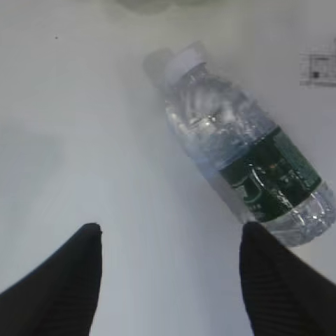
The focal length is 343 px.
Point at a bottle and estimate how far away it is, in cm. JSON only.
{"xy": [245, 147], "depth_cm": 25.5}
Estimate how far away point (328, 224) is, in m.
0.255
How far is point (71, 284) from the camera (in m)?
0.087
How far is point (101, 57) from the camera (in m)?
0.309
